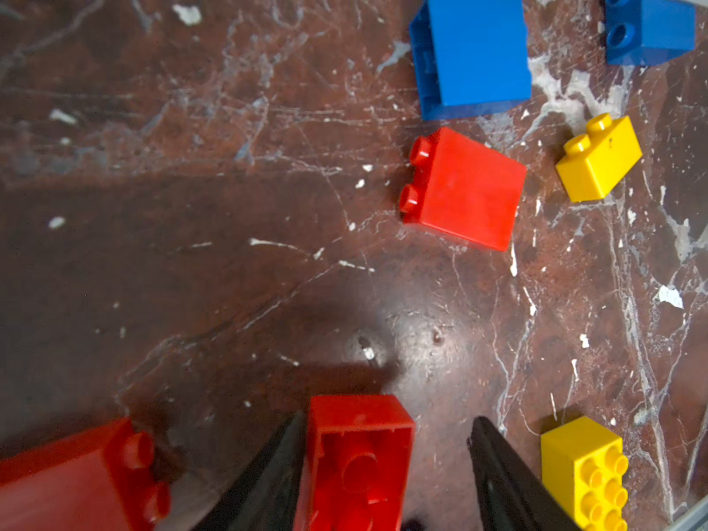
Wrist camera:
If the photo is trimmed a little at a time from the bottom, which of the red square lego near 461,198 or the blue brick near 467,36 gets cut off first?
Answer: the red square lego
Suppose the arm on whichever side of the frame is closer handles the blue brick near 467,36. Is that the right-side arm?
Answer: yes
